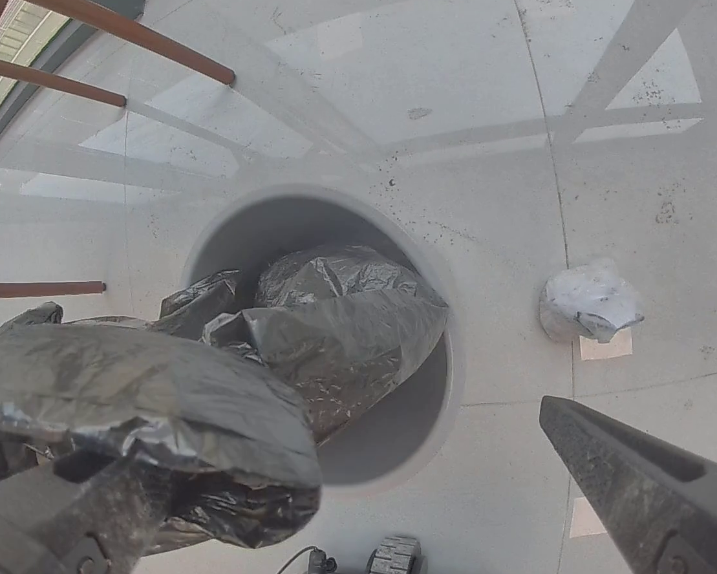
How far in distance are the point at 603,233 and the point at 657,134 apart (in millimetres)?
150

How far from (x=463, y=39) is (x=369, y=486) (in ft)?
1.61

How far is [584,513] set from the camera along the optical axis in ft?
1.28

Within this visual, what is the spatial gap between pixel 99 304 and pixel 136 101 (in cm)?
47.5

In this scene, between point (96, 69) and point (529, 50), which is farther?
point (96, 69)

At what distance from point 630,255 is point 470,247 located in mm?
205

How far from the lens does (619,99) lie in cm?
29.9

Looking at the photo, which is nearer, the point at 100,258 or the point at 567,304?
the point at 567,304

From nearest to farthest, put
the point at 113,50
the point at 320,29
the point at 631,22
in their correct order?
the point at 631,22
the point at 320,29
the point at 113,50

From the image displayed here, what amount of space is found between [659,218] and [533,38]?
0.28 meters

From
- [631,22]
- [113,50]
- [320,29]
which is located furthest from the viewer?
[113,50]

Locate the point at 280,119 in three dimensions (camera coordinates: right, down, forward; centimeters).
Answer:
(-12.1, -24.7, 45.6)

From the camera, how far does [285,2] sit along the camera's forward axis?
1.390 ft

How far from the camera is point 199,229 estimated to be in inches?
21.34

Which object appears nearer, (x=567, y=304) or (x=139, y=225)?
(x=567, y=304)

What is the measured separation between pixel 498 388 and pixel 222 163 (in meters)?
0.54

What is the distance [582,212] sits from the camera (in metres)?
0.34

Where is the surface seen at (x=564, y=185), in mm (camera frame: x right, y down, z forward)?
(249, -117, 346)

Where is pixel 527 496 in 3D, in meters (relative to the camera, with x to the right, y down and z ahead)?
(0.240, 0.316, 0.418)

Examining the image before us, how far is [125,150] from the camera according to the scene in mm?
596

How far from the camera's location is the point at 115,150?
2.000 ft

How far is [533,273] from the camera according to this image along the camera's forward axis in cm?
37.8

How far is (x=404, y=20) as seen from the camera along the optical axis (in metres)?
0.37
